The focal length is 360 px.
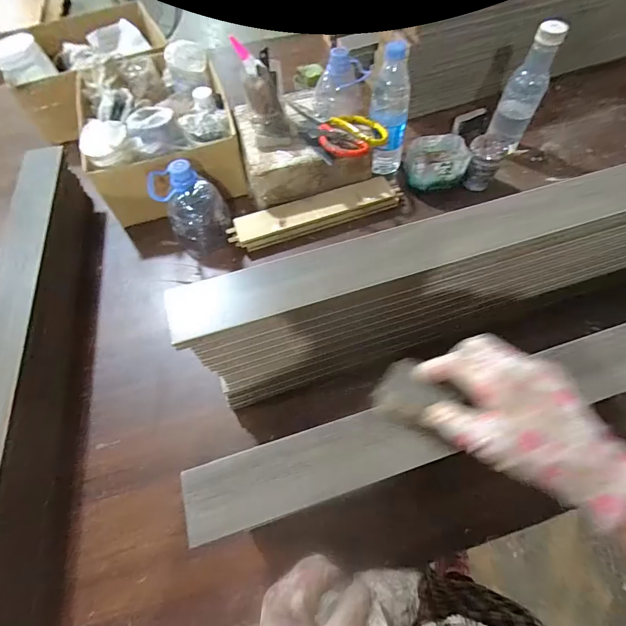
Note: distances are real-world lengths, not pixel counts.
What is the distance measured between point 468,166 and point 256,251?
402 mm

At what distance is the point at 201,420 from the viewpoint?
482mm

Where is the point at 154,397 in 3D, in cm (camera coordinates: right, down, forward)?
(-22.0, 11.6, 49.5)

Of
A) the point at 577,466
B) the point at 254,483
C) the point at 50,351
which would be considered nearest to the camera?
the point at 577,466

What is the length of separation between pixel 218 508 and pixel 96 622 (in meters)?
0.232

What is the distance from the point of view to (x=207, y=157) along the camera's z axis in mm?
634

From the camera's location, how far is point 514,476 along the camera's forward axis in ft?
0.815

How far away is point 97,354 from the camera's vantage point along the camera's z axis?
1.770 feet

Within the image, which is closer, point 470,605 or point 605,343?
point 605,343

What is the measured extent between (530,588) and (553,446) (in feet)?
3.745

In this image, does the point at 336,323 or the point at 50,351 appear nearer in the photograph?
the point at 336,323

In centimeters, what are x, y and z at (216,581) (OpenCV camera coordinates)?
(-10.6, 29.5, 39.3)

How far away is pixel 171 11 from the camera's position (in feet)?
4.070

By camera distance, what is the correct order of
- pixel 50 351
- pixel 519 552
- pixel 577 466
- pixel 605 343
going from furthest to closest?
pixel 519 552, pixel 50 351, pixel 605 343, pixel 577 466

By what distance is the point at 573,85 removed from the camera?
83.8 cm

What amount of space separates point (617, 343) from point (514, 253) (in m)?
0.138

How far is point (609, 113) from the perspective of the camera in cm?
77.2

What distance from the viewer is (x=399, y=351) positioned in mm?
486

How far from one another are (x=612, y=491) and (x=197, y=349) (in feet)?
1.078

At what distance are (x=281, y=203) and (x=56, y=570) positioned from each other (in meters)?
0.587

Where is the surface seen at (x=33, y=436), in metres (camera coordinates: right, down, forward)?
(-0.333, 0.147, 0.427)

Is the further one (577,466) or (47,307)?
(47,307)

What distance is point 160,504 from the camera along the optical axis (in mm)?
432
